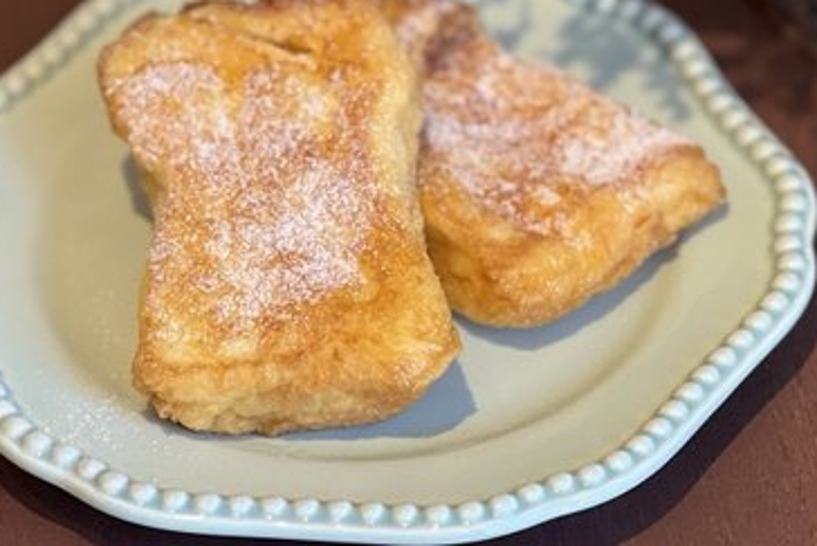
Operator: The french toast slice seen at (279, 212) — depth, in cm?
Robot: About 80.6 centimeters.
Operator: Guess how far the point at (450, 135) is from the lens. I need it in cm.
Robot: About 84.9 centimeters.
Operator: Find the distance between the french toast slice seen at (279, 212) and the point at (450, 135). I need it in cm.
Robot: About 6.5 centimeters.
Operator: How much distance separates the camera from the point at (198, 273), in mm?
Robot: About 796 millimeters.
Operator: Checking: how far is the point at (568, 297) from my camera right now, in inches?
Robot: About 32.2 inches.
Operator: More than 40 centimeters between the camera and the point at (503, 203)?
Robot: Yes.
